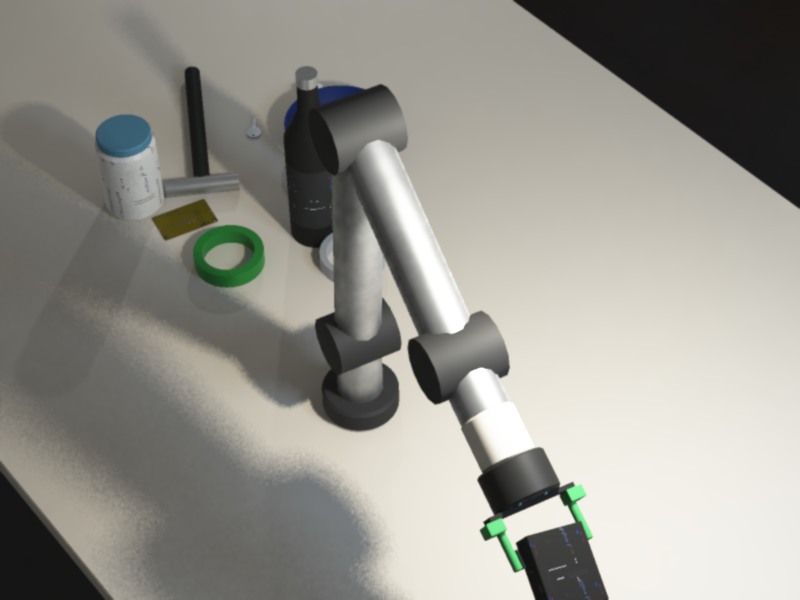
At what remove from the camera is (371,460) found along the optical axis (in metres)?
2.260

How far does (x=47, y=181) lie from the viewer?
261.7 cm

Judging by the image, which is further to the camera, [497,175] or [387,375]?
[497,175]

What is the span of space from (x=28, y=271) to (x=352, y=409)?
1.821 ft

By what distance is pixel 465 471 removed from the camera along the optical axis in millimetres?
2247

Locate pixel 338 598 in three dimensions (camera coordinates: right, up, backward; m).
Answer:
(-0.076, -0.367, -2.121)

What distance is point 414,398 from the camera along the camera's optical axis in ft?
7.641

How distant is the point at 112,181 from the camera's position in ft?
8.200

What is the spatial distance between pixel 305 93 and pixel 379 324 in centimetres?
35.6

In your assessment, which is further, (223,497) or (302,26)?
(302,26)

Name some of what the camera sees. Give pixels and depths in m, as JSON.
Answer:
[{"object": "card", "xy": [184, 219], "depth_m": 2.559}]

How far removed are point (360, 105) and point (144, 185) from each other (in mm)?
697

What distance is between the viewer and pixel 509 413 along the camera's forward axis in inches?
73.28

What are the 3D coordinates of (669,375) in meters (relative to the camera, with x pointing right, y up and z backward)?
(0.368, -0.103, -2.351)

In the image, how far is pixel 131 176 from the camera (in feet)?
8.161

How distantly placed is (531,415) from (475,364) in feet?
1.505

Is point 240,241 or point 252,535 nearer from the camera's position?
point 252,535

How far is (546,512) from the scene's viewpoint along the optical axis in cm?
220.3
